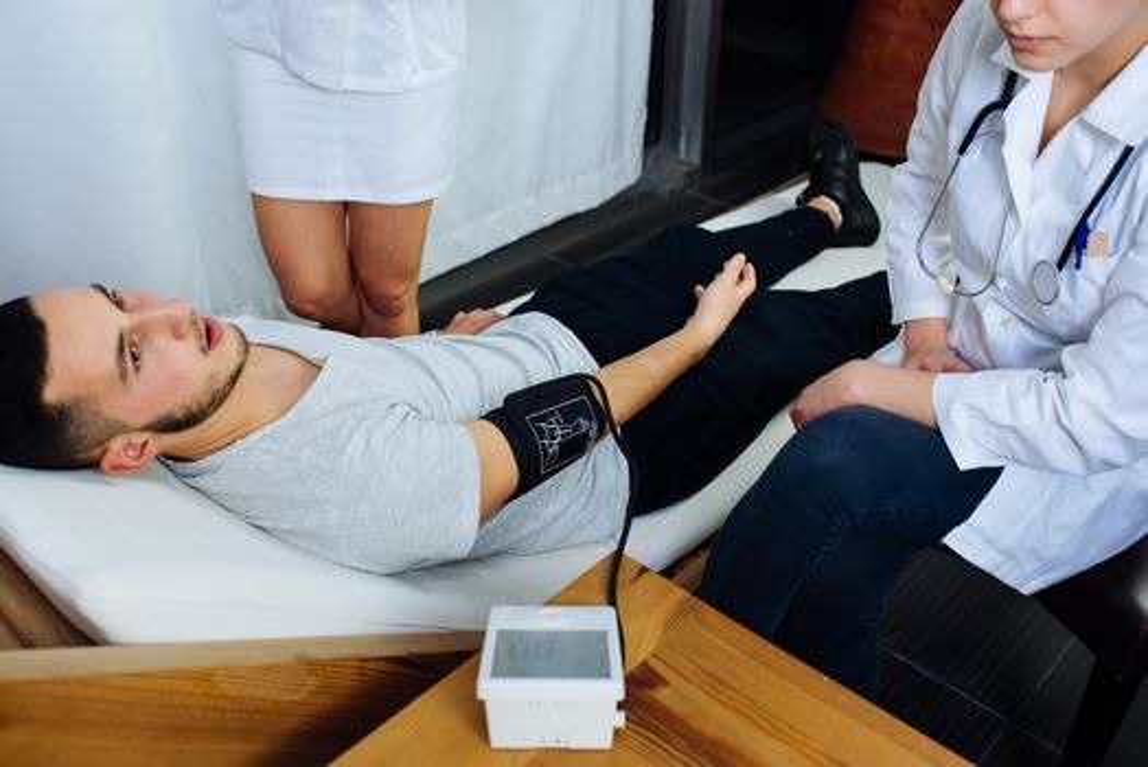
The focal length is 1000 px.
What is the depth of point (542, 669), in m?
0.82
